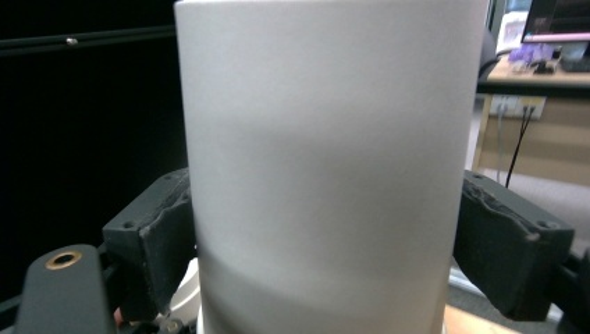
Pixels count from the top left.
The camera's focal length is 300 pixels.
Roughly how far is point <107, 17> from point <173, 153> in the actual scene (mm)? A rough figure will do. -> Approx. 513 millimetres.
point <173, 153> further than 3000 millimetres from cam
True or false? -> False.
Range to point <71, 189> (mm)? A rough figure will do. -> Approx. 932 millimetres.
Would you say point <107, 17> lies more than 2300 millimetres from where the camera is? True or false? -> False.
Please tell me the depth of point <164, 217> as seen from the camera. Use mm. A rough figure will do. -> Approx. 69 millimetres.
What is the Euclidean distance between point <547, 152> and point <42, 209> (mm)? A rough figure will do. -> Approx. 1804 millimetres.
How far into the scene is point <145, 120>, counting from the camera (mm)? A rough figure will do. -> Approx. 1101 millimetres.
